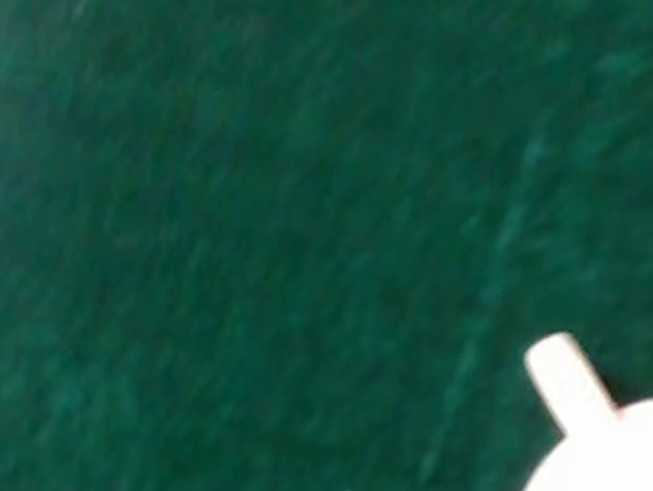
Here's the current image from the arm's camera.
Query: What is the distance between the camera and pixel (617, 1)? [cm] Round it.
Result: ~36 centimeters
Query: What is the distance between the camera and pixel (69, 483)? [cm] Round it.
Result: ~38 centimeters
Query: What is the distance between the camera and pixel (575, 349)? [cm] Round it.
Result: ~32 centimeters
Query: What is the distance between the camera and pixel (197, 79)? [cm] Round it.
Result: ~38 centimeters
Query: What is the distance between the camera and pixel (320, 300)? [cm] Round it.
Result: ~37 centimeters
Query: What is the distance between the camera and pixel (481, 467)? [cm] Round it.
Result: ~35 centimeters
